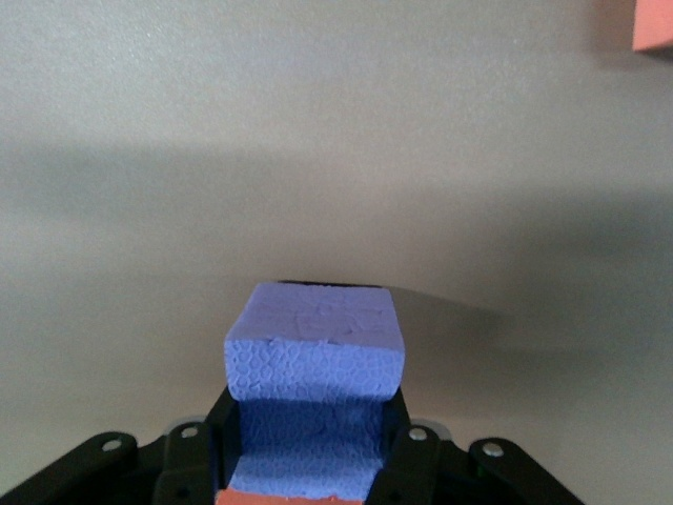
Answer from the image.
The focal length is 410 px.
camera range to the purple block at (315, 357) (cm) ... 12.8
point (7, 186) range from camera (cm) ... 18.9
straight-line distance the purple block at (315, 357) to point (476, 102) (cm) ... 12.0
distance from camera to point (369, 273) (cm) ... 19.0
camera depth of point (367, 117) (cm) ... 17.0
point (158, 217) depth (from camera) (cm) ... 18.9
